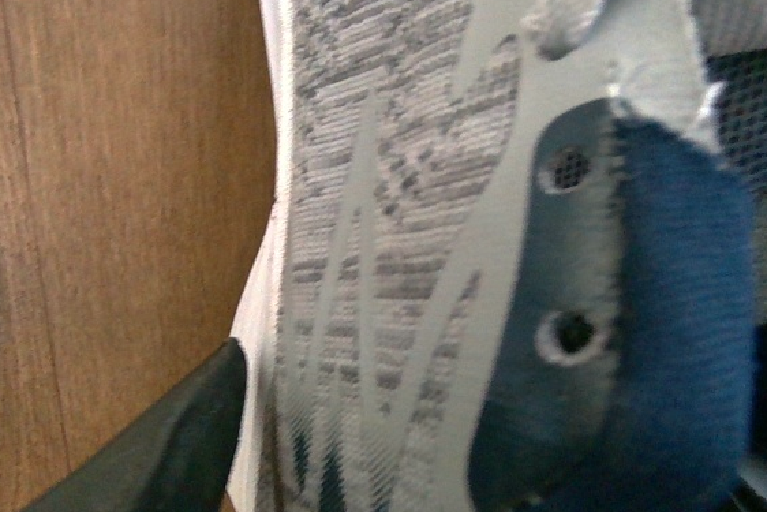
Give the horizontal offset in the image from the fingertips to the shoe at (x=541, y=107). Report lengths in m. Answer in JSON. Count right as positive.
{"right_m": 0.007}

